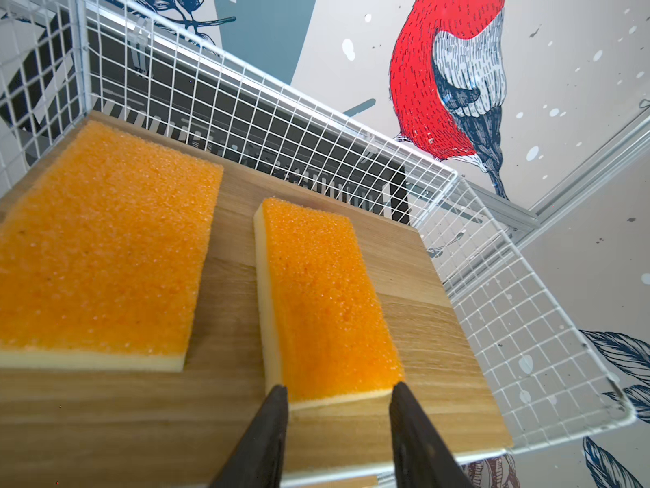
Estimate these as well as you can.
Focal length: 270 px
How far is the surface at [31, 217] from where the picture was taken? About 110 mm
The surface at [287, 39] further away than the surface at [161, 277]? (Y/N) Y
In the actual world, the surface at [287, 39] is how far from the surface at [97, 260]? About 335 mm
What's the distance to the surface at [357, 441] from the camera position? About 134 mm
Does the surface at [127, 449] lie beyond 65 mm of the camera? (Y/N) Y
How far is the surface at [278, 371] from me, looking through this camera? About 122 mm
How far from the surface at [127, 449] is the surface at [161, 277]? About 56 mm
